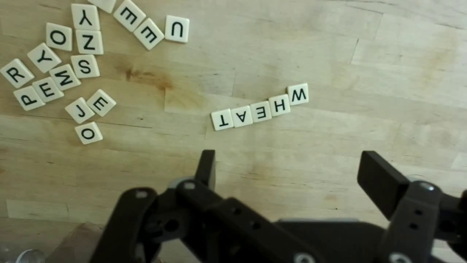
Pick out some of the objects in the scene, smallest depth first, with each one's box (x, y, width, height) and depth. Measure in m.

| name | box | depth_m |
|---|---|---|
| white letter tile | [71, 4, 29, 27] | 0.210 |
| white letter tile | [114, 0, 32, 32] | 0.212 |
| white letter tile | [46, 23, 27, 28] | 0.213 |
| white letter tile | [76, 30, 28, 25] | 0.216 |
| white letter tile | [27, 43, 35, 30] | 0.218 |
| white letter tile | [165, 15, 25, 28] | 0.218 |
| white letter tile | [134, 19, 30, 31] | 0.218 |
| white letter tile | [0, 58, 34, 30] | 0.220 |
| white letter tile | [71, 55, 29, 24] | 0.223 |
| white letter tile | [49, 64, 32, 27] | 0.225 |
| white letter tile | [32, 77, 32, 26] | 0.228 |
| white letter tile | [13, 86, 32, 25] | 0.229 |
| white letter tile | [87, 89, 29, 28] | 0.236 |
| white letter tile | [65, 98, 30, 26] | 0.237 |
| white letter tile | [75, 122, 28, 23] | 0.245 |
| white letter tile | [269, 94, 22, 23] | 0.252 |
| white letter tile | [211, 109, 23, 22] | 0.253 |
| white letter tile | [250, 101, 22, 22] | 0.253 |
| white letter tile | [231, 106, 22, 22] | 0.253 |

